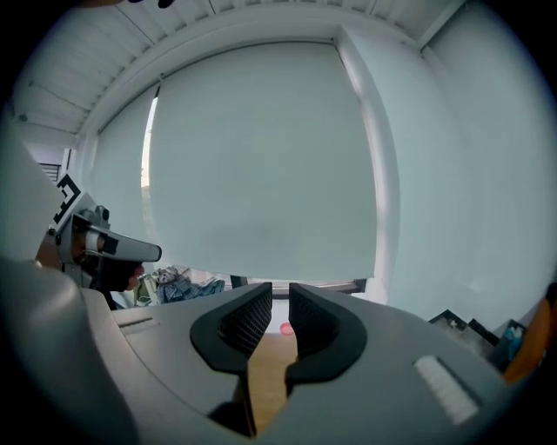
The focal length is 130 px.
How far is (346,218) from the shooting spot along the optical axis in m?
0.67

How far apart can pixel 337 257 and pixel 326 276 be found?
0.13 m

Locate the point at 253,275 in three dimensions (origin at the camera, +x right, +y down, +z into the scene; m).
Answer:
(-0.159, 0.334, 0.760)

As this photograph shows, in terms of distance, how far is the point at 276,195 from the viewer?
70.3 cm

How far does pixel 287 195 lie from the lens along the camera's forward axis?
69.6 cm

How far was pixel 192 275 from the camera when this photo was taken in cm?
84.7

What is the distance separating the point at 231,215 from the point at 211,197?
18.3 cm

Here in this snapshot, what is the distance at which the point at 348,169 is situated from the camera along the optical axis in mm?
649

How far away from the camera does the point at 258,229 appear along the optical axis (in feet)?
2.40

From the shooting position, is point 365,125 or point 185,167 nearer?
point 365,125

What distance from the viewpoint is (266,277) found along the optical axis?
74.9 centimetres

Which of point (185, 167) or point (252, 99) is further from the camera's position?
point (185, 167)

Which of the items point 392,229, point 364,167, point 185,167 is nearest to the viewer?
point 392,229

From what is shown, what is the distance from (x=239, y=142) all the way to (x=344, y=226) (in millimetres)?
770

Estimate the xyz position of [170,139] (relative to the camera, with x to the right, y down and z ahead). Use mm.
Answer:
(-856, -635, 751)

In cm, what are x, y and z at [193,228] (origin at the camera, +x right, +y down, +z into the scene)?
(-57.2, 5.1, 78.2)

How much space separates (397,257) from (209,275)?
3.923 ft

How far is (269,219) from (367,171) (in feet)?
2.04

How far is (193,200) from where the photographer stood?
0.77 m

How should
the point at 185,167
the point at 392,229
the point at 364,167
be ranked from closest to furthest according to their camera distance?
the point at 392,229 → the point at 364,167 → the point at 185,167

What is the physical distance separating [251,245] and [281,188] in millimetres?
366

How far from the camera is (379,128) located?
534 millimetres

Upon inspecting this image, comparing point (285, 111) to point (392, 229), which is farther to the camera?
point (285, 111)
